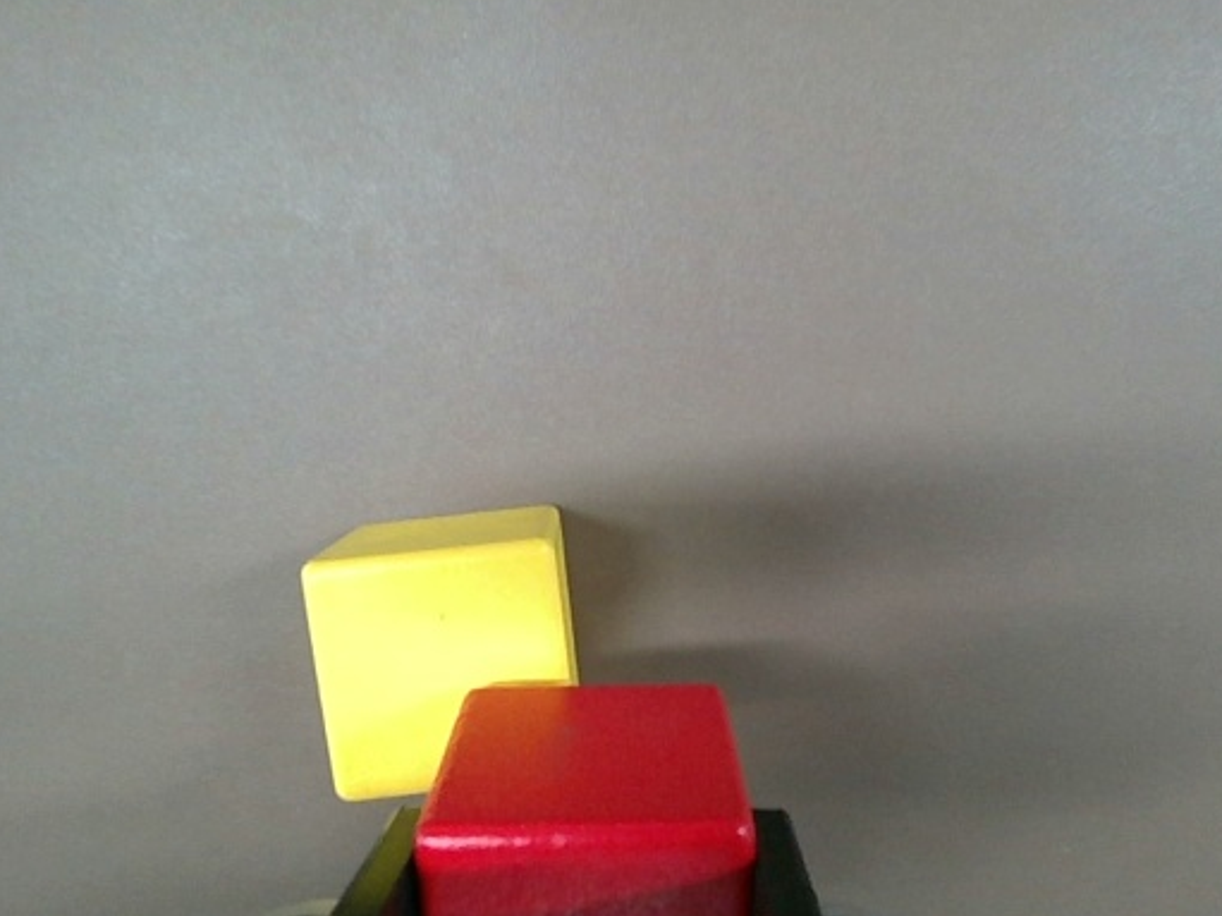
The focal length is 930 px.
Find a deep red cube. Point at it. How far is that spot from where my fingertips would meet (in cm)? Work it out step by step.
Where the fingertips would meet: pixel (590, 858), depth ≈ 16.4 cm
Deep red cube: pixel (584, 831), depth ≈ 13.4 cm
Forward = object depth - fingertip depth = 13.4 - 16.4 = -3.0 cm
Right of the fingertips ≈ 0.1 cm
Down from the fingertips ≈ -1.5 cm
Total distance = √(forward² + right² + down²) = √((-3.0)² + 0.1² + (-1.5)²) = 3.4 cm
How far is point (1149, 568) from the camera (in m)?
0.242
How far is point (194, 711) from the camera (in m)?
0.231
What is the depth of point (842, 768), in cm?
24.4
